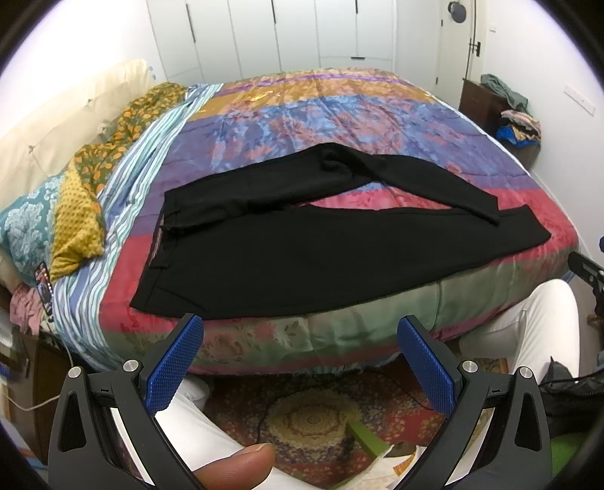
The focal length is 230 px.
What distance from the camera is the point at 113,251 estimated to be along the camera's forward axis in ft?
1.467

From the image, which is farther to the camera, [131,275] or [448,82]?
[448,82]

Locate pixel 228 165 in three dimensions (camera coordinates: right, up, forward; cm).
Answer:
(-19.4, 23.5, 59.4)

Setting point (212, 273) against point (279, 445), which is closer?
point (212, 273)

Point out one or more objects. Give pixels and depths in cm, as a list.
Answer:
- patterned rug (309,415): 59.0 cm
- colourful quilt (339,113): 73.9 cm

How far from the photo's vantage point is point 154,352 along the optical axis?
0.072 meters

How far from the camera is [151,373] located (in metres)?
0.061

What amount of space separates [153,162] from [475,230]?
94.6cm

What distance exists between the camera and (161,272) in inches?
14.87

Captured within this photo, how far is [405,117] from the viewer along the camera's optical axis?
2.280 feet

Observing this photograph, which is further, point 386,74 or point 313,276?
point 386,74

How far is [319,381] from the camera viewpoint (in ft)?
2.147

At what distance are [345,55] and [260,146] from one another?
79.86 inches

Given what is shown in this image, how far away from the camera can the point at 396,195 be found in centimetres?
46.5

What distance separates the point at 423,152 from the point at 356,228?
0.392 meters

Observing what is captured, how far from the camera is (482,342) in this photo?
399 millimetres

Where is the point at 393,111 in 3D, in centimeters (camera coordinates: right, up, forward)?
(37.2, 54.3, 73.3)

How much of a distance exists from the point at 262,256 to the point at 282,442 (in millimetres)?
611
